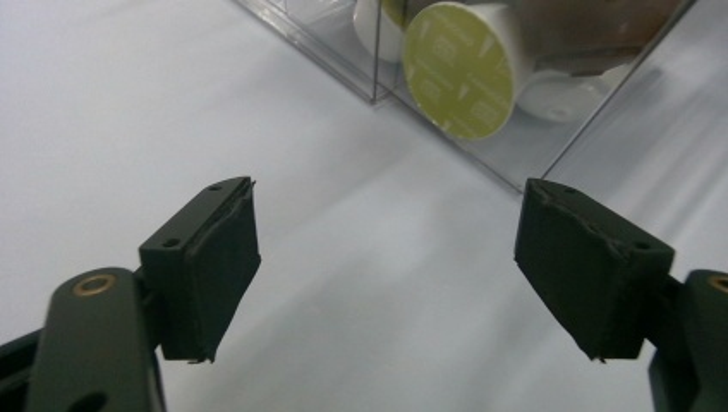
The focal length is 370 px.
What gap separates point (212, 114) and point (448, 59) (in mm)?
113

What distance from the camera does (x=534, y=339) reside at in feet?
0.41

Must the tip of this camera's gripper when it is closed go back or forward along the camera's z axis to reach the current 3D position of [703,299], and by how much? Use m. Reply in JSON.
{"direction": "back", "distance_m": 0.048}

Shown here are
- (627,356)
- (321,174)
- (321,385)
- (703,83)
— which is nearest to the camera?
(627,356)

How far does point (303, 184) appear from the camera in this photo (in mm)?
159

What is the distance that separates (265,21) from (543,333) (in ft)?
0.71

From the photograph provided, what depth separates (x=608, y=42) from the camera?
0.11 metres

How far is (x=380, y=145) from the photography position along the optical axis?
17.1 cm

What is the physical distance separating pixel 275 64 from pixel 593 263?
0.18 m

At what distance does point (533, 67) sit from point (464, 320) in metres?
0.09

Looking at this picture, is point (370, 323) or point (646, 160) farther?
point (646, 160)

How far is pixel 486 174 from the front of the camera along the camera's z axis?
16.4 centimetres

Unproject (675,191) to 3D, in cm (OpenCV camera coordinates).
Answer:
(13.6, -0.7, 16.1)

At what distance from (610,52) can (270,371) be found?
5.78 inches

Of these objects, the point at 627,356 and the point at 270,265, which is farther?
the point at 270,265

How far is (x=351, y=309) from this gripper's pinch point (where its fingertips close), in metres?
0.04

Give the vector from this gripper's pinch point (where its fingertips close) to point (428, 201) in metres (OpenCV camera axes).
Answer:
(0.017, -0.004, 0.044)

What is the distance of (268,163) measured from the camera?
16.4 centimetres

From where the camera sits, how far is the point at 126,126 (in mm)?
175

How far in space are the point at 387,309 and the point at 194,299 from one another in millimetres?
74

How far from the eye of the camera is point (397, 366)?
0.12m

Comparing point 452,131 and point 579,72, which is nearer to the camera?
point 579,72

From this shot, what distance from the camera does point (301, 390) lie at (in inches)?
4.59

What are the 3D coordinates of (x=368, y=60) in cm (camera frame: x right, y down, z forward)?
(0.2, -7.8, 20.0)

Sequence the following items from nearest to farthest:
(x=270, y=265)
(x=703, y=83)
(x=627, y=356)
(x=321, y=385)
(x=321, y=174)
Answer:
(x=627, y=356) → (x=321, y=385) → (x=270, y=265) → (x=321, y=174) → (x=703, y=83)

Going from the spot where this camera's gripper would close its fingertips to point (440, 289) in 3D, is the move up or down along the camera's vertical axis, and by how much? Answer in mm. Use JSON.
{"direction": "down", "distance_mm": 28}

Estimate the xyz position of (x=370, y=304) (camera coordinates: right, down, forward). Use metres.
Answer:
(0.002, 0.035, 0.132)
